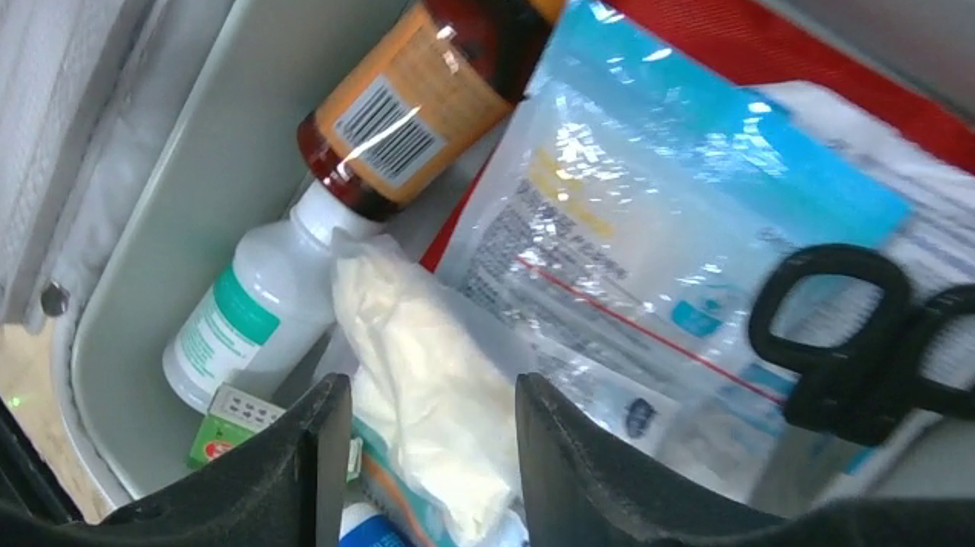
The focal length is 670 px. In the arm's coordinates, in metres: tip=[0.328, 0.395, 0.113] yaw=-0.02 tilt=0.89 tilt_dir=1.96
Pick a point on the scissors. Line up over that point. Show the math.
Scissors: pixel (863, 388)
Where the gripper would land: (492, 359)
Error right in the image ≈ 0.089 m
Error up in the image ≈ -0.002 m
Image right, in the arm's axes = (cos(yaw), sin(yaw)) = (cos(-0.02), sin(-0.02)) = (1.000, -0.020)
Image up, in the arm's axes = (-sin(yaw), cos(yaw)) = (0.020, 1.000)
Move = error right * image right + error up * image up = 0.089 * (1.000, -0.020) + (-0.002) * (0.020, 1.000) = (0.089, -0.004) m
New position = tip + move = (0.328, 0.395) + (0.089, -0.004) = (0.417, 0.391) m
Length of the move = sqrt(0.089^2 + (-0.004)^2) = 0.089 m
Already lined up (within 0.02 m)? 0.089 >= 0.02, so no
